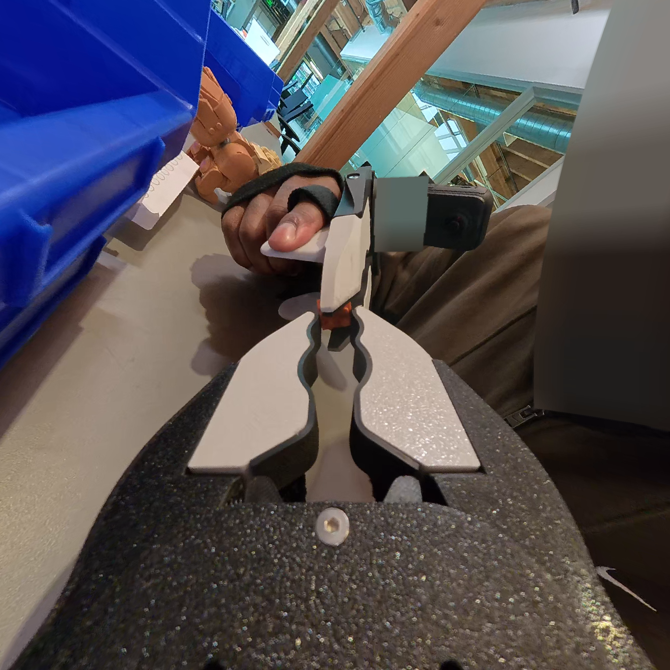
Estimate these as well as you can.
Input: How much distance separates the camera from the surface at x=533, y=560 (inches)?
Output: 1.9
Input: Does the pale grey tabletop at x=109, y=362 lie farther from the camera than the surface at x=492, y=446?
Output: yes
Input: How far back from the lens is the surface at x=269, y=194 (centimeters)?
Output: 20.4
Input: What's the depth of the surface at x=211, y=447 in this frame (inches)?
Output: 2.7
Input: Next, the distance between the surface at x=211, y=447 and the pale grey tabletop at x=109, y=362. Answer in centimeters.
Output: 11.5
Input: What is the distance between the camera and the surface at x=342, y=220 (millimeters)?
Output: 145
